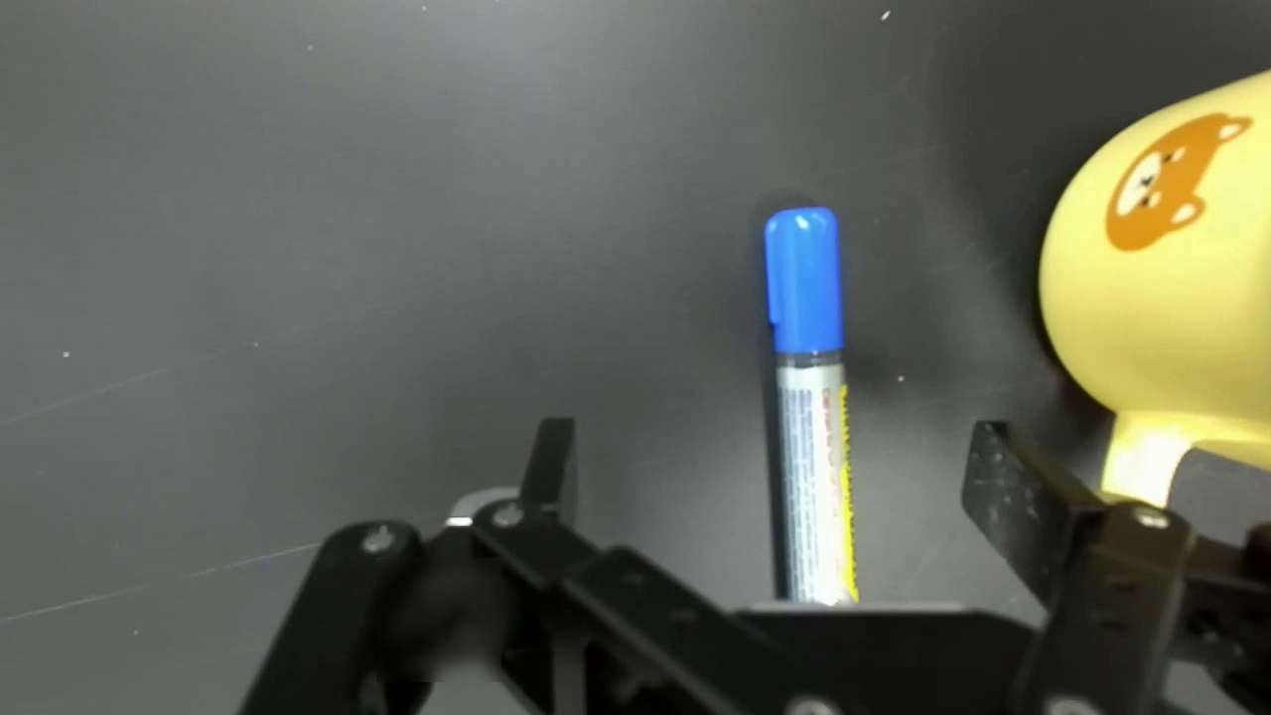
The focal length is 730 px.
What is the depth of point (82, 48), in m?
0.19
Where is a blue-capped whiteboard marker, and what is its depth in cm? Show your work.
Location: (800, 231)
Endpoints: (779, 408), (846, 404)
Size in the image = sqrt((846 - 779)^2 + (408 - 404)^2) = 67 px
Real size ≈ 1.7 cm
Depth = focal length * real size / size in the image = 730 * 1.7 / 67 = 18.5 cm
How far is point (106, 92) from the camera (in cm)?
19.0
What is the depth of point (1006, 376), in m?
0.20
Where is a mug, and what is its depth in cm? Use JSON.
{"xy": [1154, 286], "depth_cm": 14.7}
